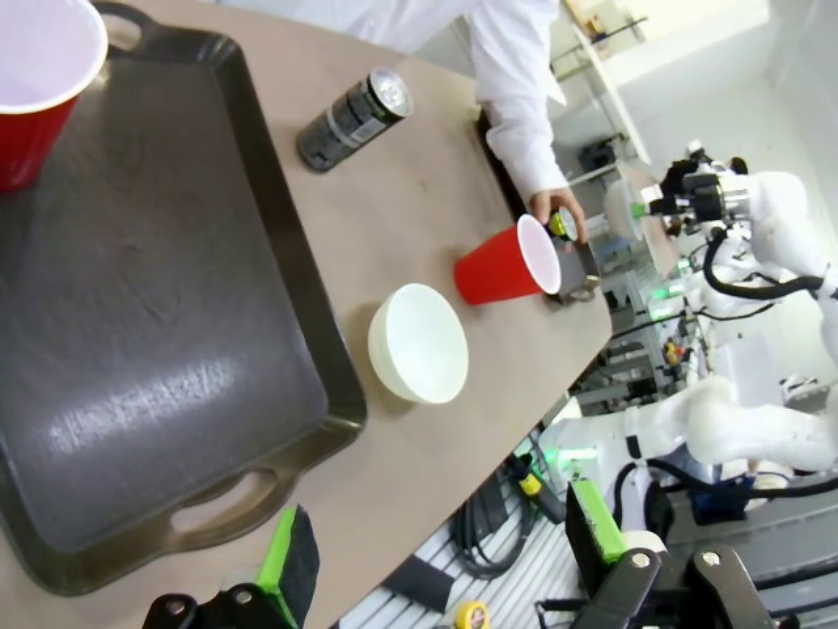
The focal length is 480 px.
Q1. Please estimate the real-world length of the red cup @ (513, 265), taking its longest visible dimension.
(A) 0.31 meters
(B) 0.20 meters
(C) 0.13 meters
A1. (C) 0.13 meters

